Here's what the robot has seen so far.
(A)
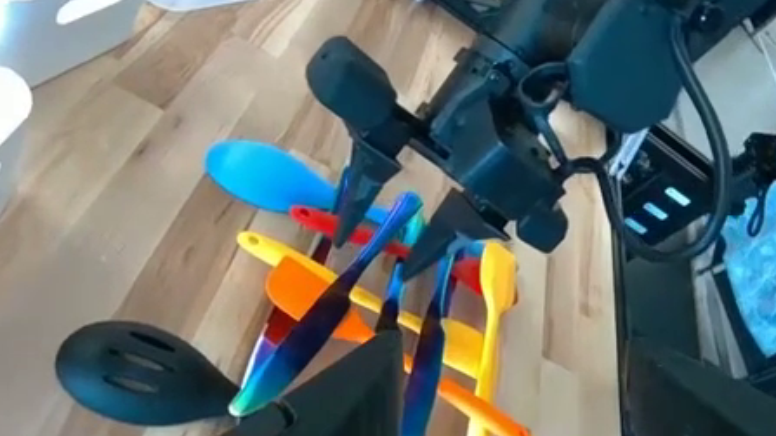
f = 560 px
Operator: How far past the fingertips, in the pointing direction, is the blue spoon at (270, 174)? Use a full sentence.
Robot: Moving straight along its axis, the tool tip reaches the level of the blue spoon at (270, 174) after 13in.
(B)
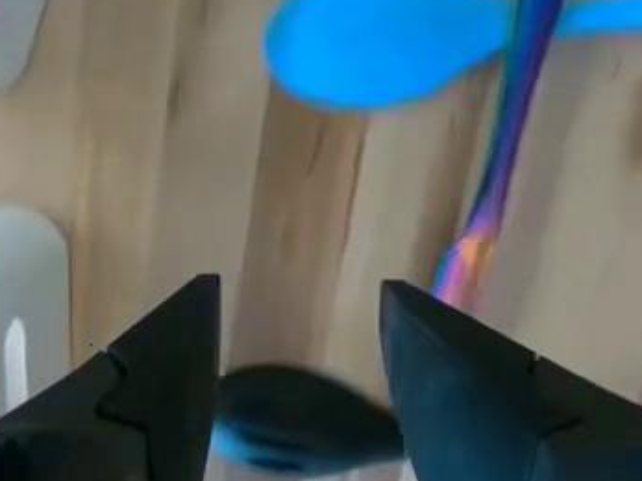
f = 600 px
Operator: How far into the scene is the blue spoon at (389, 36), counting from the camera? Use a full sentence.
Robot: From where the picture was taken, the blue spoon at (389, 36) is about 9in away.
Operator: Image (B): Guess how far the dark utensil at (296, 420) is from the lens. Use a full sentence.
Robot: The dark utensil at (296, 420) is at a depth of 10in.
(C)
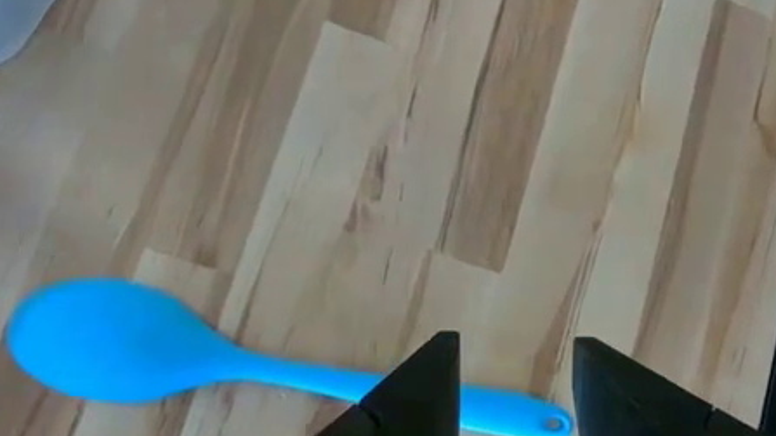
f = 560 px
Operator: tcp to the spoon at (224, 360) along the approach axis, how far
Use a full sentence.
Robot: Projected onto the approach axis, the distance from the fingertips to the spoon at (224, 360) comes to 6in.
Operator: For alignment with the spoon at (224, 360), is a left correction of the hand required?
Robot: yes
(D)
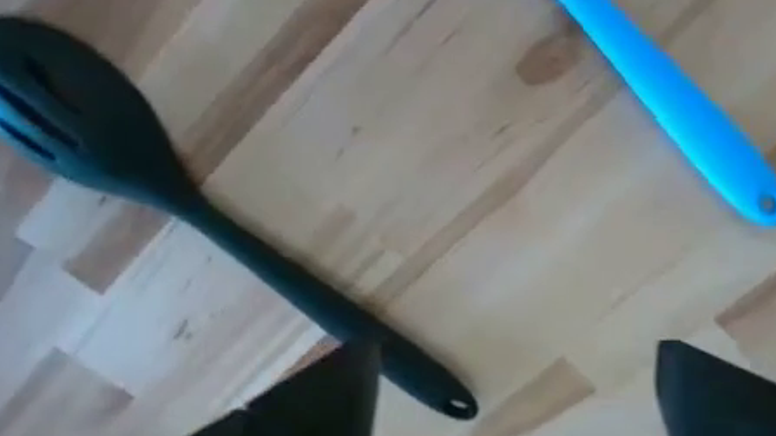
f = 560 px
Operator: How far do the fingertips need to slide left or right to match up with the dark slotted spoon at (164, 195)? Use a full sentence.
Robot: The left/right displacement of the dark slotted spoon at (164, 195) relative to the tool tip is 5in left.
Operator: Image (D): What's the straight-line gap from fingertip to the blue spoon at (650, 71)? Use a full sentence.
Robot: The blue spoon at (650, 71) is located 6in from the end effector's fingertips.
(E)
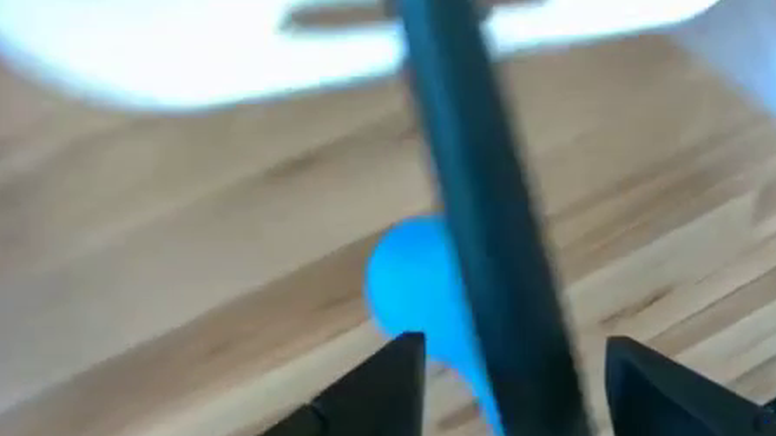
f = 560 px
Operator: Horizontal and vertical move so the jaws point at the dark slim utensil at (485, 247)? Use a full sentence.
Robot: To line the gripper up with the dark slim utensil at (485, 247), it should move 0in left and 1in up.
